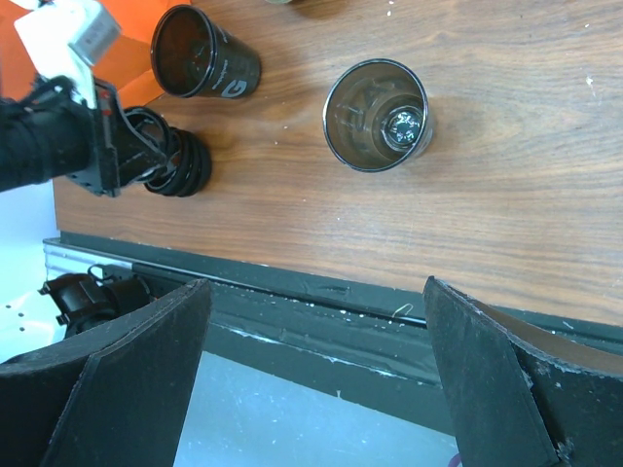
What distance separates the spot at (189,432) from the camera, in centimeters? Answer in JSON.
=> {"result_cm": 61.0}
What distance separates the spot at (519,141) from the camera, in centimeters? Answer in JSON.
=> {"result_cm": 34.2}
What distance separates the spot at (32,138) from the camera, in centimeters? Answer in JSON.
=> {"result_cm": 28.6}
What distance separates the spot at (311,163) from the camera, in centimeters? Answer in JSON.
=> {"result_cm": 44.6}
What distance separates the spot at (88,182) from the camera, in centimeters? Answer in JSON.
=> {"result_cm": 34.4}
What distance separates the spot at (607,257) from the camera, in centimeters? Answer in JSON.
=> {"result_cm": 32.3}
